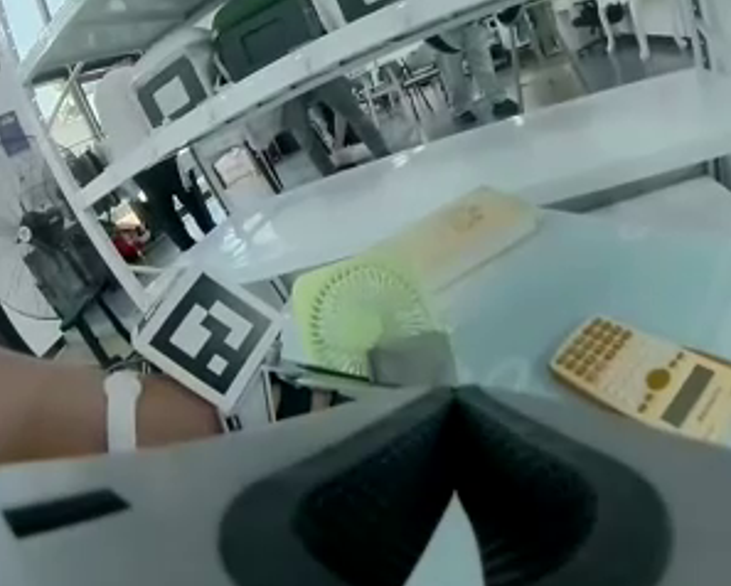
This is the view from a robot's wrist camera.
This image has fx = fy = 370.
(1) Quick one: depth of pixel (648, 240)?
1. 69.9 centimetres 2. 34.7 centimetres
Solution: 2.
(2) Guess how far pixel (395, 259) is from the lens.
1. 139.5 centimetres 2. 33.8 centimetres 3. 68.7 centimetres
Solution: 2.
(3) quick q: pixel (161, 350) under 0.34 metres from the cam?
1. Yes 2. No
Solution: 1.
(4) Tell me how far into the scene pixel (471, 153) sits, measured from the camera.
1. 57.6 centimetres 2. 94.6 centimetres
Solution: 2.
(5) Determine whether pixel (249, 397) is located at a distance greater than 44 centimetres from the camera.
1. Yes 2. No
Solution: 2.
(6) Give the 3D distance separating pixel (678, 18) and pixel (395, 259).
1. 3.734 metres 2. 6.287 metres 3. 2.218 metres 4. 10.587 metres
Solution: 1.
